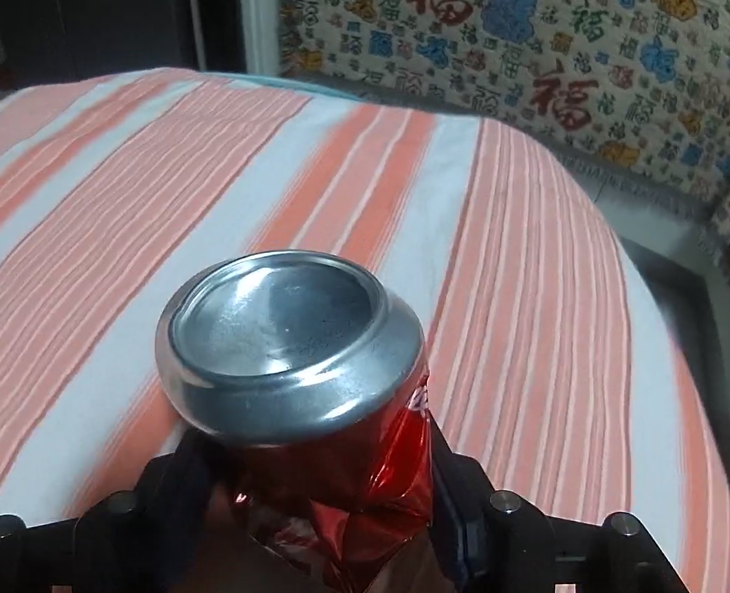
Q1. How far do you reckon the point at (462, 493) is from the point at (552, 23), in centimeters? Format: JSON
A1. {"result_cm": 72.0}

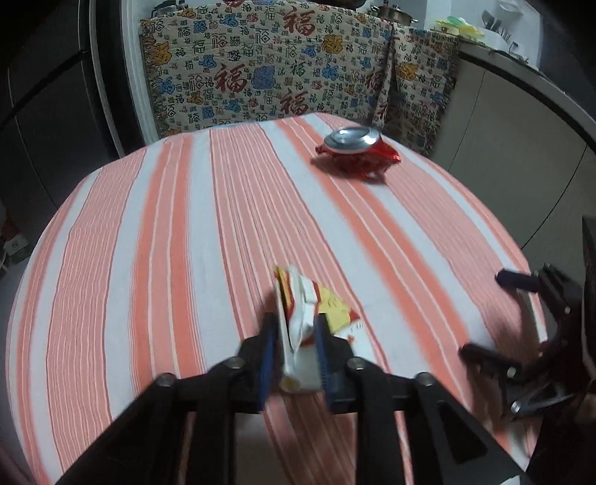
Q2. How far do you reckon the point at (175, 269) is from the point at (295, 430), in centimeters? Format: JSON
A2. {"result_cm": 14.5}

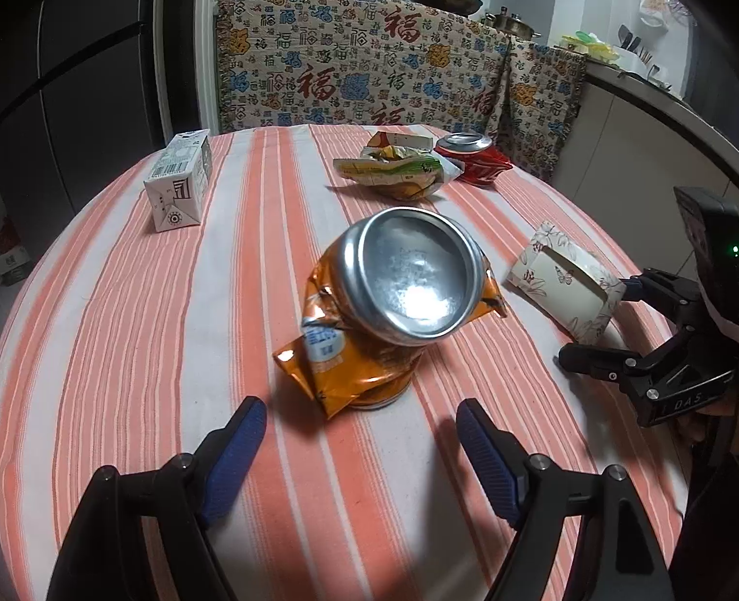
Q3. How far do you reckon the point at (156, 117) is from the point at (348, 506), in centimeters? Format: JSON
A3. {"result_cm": 98.3}

